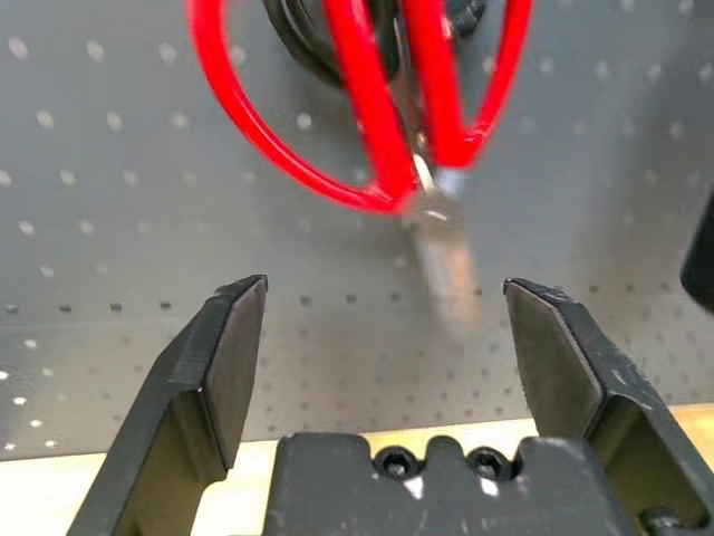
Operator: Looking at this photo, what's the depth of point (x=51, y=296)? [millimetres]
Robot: The camera is 203 mm from point (x=51, y=296).
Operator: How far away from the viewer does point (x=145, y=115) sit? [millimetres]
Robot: Close to 162 mm.
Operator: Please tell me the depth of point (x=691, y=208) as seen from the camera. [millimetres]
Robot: Around 225 mm.
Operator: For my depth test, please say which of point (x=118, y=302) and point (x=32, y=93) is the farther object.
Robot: Point (x=118, y=302) is the farther one.
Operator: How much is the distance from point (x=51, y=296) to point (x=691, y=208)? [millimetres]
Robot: Approximately 318 mm.
